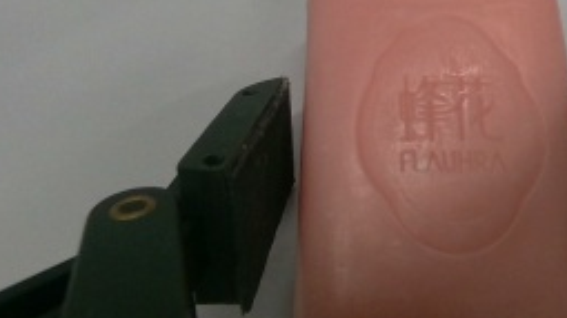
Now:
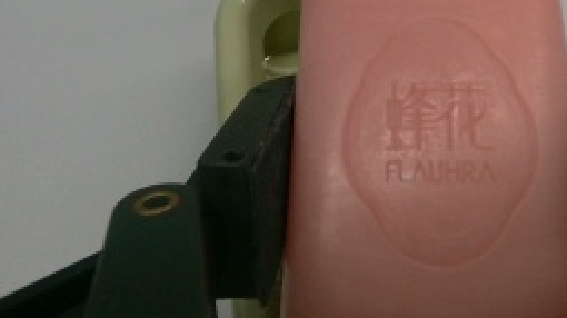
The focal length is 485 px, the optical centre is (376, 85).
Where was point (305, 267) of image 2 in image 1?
moved
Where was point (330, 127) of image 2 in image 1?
moved
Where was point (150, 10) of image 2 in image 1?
out of view
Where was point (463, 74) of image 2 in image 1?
moved
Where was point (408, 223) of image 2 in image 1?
moved
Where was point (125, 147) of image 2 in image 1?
out of view
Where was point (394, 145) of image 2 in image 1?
moved
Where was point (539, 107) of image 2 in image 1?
moved
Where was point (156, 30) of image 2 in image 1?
out of view
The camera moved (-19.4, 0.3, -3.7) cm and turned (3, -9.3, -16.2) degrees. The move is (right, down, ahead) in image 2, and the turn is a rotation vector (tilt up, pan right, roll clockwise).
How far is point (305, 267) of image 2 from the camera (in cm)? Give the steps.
Match in image 1: it moved, so can't triangulate
Depth: about 7.5 cm
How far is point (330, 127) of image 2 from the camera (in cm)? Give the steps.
Match in image 1: it moved, so can't triangulate
Depth: about 8.1 cm
